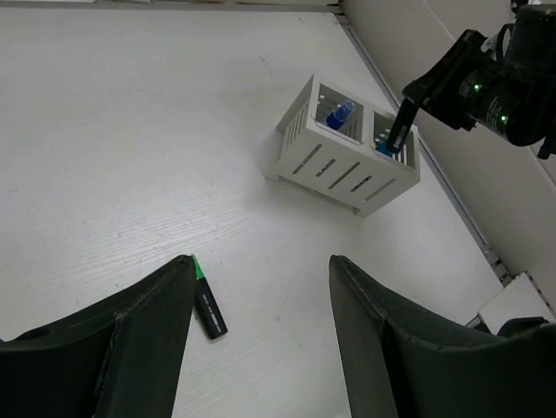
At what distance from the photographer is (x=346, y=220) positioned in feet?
2.034

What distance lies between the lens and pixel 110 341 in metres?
0.074

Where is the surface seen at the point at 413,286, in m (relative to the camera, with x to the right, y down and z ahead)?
(0.224, 0.129, 0.624)

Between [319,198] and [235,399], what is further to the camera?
[319,198]

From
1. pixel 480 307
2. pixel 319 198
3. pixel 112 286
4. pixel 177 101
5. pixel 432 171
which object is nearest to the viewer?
pixel 112 286

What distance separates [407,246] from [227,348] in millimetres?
366

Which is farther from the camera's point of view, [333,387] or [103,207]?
[333,387]

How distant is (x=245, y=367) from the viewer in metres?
0.451

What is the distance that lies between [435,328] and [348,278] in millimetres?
39

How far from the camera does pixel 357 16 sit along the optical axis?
0.895 meters

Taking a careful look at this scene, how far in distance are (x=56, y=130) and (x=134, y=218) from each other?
149 millimetres

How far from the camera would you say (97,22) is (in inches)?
22.54

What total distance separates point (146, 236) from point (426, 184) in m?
0.546

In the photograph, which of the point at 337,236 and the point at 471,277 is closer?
the point at 337,236

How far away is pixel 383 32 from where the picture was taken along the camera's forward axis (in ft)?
2.815

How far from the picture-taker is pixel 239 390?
1.432 feet

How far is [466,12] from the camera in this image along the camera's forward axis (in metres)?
0.718

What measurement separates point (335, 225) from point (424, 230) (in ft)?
0.654

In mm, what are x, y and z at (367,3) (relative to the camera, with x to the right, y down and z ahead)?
(202, -463, 865)

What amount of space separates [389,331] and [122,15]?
67.6 centimetres

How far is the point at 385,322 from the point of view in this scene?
7.9 centimetres

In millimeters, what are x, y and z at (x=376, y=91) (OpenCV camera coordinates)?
(208, -247, 808)

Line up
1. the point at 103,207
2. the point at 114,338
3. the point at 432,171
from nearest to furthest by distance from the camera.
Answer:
the point at 114,338 < the point at 103,207 < the point at 432,171
